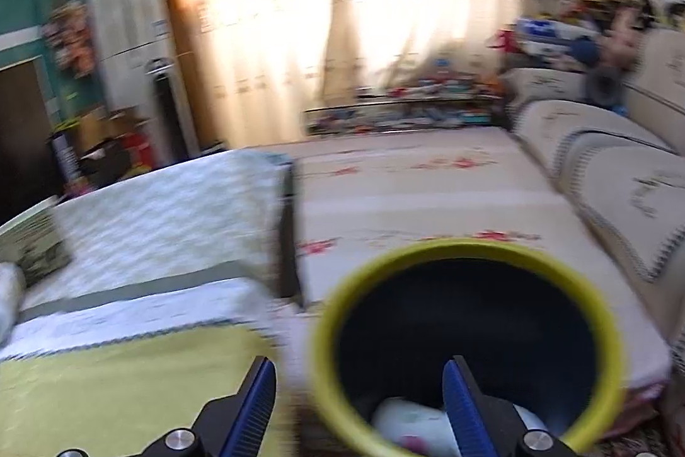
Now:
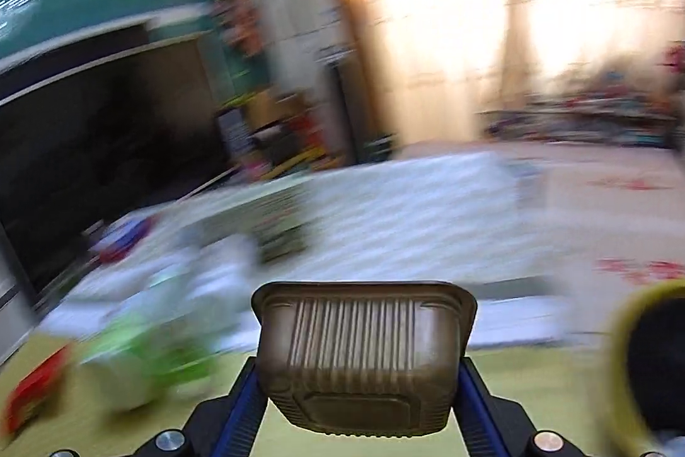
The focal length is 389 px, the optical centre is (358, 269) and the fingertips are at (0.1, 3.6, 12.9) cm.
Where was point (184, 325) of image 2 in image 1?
out of view
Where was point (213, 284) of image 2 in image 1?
out of view
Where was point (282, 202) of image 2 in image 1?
[34, 223]
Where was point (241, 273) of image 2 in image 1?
[2, 296]
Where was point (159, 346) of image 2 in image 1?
out of view
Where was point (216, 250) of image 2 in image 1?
out of view
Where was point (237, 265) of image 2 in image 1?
out of view
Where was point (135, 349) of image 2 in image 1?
out of view
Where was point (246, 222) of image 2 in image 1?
[9, 247]
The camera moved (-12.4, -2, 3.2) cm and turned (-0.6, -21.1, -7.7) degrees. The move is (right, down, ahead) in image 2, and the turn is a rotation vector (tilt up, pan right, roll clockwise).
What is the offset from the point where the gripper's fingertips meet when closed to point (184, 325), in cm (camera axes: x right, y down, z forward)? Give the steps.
Same point in image 1: out of view, so can't triangulate
Estimated depth ≈ 22.3 cm
Right of the camera ≈ -10.8 cm
Down from the camera ≈ 3.4 cm
From the fingertips = (right, down, depth) − fingertips = (-10.8, 3.4, 22.3) − (0.1, 3.6, 12.9) = (-10.9, -0.2, 9.4) cm
If I closed now, would that point be between the fingertips? no
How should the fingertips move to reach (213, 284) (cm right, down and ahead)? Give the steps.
Same point in image 1: out of view, so can't triangulate
Estimated depth ≈ 28.9 cm
Right of the camera ≈ -11.3 cm
Down from the camera ≈ 1.1 cm
From the fingertips = (right, down, depth) − fingertips = (-11.3, 1.1, 28.9) − (0.1, 3.6, 12.9) = (-11.4, -2.5, 16.0) cm
If I closed now, would that point be between the fingertips? no
